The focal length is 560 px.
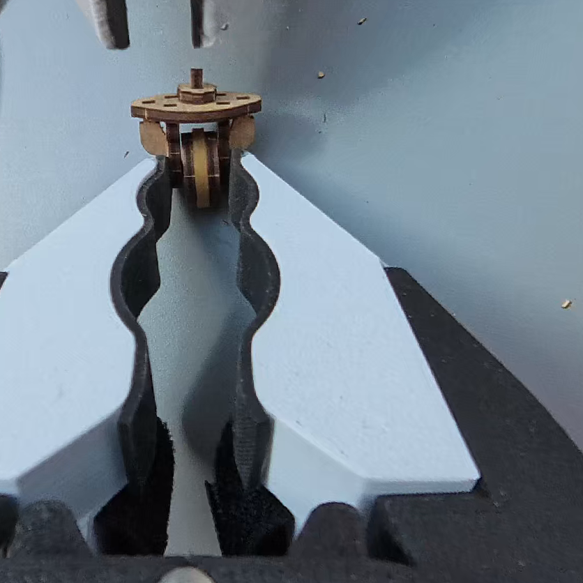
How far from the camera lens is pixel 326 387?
79 mm

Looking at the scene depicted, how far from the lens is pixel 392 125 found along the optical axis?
0.152 meters

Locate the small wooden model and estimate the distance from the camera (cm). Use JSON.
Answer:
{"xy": [196, 131], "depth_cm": 13.0}

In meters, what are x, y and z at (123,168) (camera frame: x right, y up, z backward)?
(-0.050, 0.037, -0.155)

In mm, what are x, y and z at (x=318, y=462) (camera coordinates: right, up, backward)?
(2, -19, -71)

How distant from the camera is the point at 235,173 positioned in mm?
122

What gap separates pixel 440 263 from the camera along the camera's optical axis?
149 mm

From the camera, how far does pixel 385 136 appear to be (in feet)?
0.497

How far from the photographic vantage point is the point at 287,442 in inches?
2.86

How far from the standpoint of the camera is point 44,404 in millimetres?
71

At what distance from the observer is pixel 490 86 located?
15.1 centimetres
